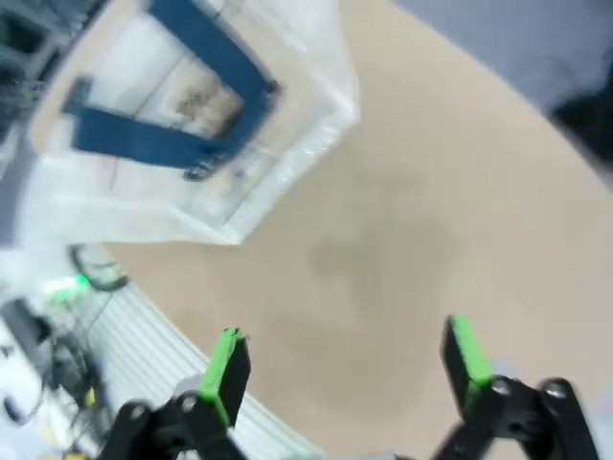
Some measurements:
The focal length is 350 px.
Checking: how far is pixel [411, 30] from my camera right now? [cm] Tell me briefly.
41.3cm, roughly.
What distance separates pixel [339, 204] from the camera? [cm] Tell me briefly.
44.8cm from the camera.
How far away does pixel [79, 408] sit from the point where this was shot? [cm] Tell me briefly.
69.4cm from the camera.
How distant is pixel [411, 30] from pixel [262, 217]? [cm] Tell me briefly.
It comes to 34.2cm.
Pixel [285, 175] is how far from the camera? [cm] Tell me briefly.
Looks like 45.7cm.
